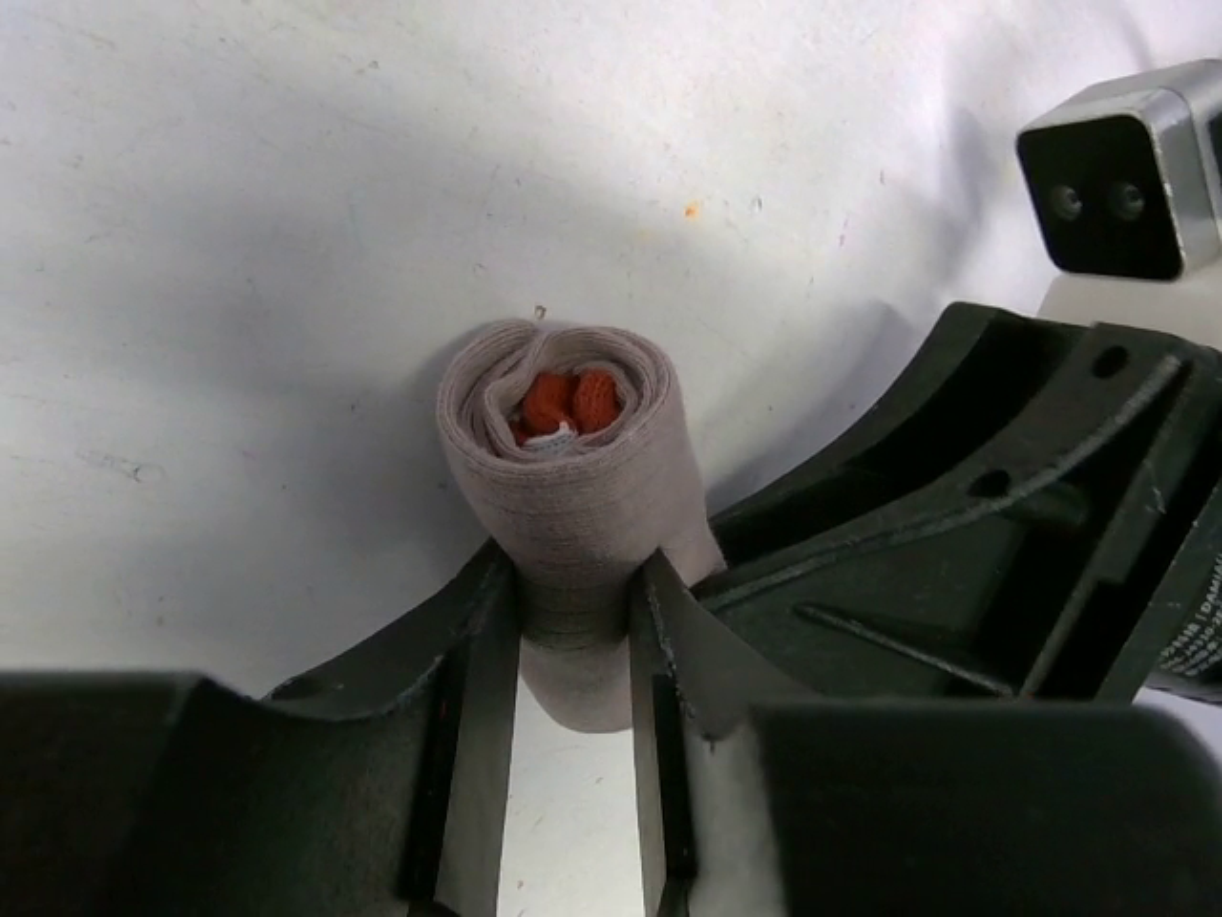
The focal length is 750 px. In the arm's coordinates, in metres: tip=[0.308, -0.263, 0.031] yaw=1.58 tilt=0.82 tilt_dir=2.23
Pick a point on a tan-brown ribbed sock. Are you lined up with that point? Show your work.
Tan-brown ribbed sock: pixel (579, 514)
Spot straight below the gripper: (578, 552)
Gap right in the image ≈ -0.011 m
Gap up in the image ≈ 0.018 m
Image right, in the arm's axes = (cos(yaw), sin(yaw)) = (cos(1.58), sin(1.58)) = (-0.009, 1.000)
Image up, in the arm's axes = (-sin(yaw), cos(yaw)) = (-1.000, -0.009)
Move = gap right × image right + gap up × image up = -0.011 × (-0.009, 1.000) + 0.018 × (-1.000, -0.009) = (-0.018, -0.011) m
New position = tip + move = (0.308, -0.263) + (-0.018, -0.011) = (0.290, -0.274) m
Distance to move = √((-0.018)² + (-0.011)²) = 0.021 m
Lined up (within 0.02 m)? 0.021 ≥ 0.02, so no
